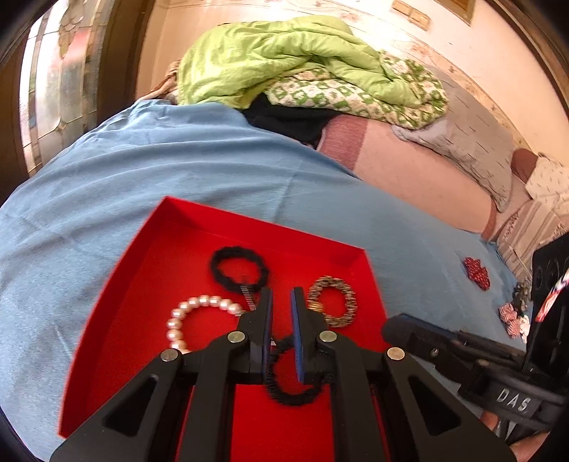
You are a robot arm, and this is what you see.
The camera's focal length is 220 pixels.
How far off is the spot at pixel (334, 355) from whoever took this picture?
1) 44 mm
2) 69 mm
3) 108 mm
2)
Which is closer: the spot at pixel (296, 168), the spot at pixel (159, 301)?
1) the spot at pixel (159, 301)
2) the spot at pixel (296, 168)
1)
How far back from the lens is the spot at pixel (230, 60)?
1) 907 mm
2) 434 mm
2)
